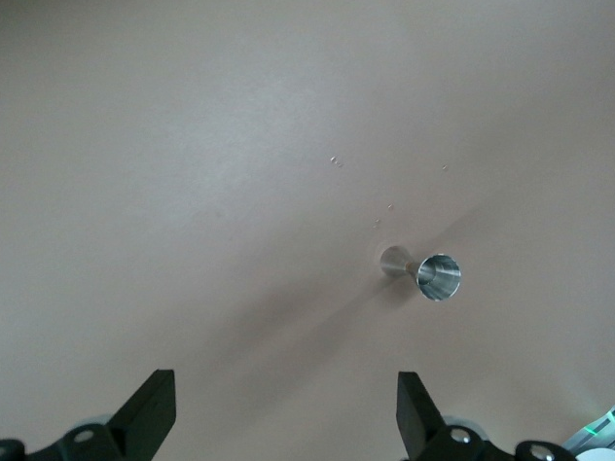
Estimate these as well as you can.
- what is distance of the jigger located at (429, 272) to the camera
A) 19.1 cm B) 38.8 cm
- B
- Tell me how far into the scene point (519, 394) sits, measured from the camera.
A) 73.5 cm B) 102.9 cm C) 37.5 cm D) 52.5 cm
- D
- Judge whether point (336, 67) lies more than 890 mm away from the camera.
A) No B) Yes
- A
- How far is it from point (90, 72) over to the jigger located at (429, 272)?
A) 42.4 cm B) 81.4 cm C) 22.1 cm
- A
